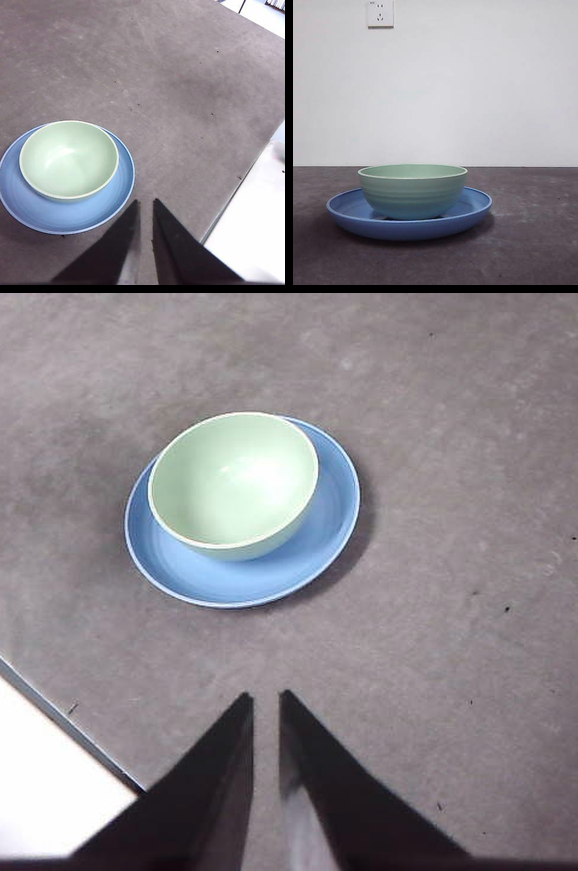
Could you estimate how far the point at (425, 639) is from the camera? Reply in plain English. 39.7 centimetres, roughly.
Tell me the distance from the camera to the green bowl at (233, 483). Reply in plain English. The depth is 47.2 centimetres.
Work out how far the blue plate at (332, 515) is from the camera's viewpoint. Reply in plain English. It's 44.9 centimetres away.
